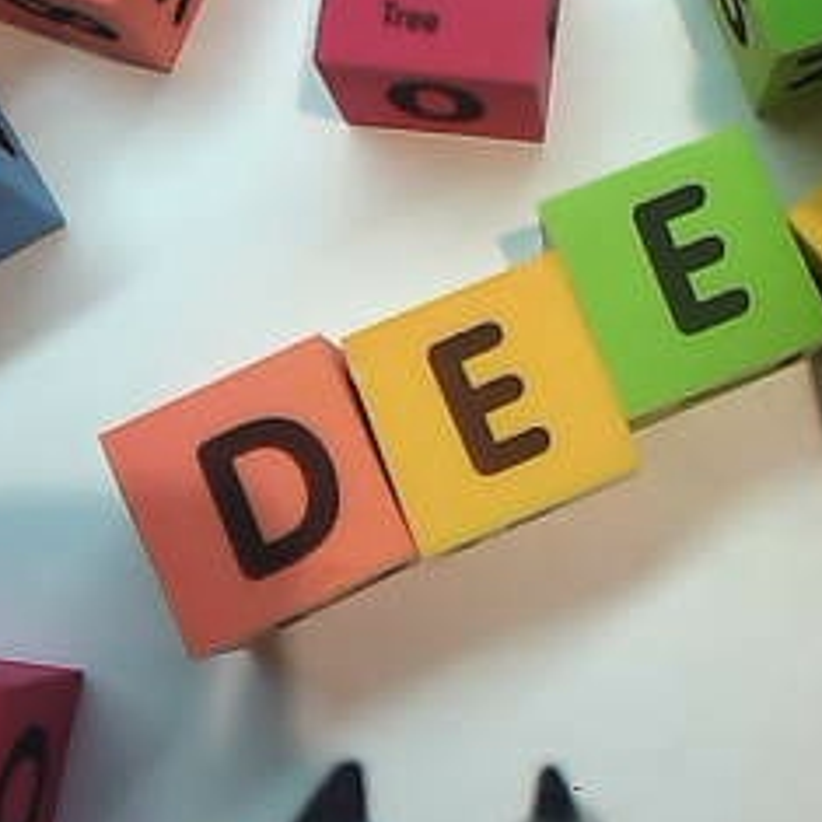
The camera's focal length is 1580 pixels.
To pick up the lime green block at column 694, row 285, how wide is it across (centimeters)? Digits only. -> 4.9
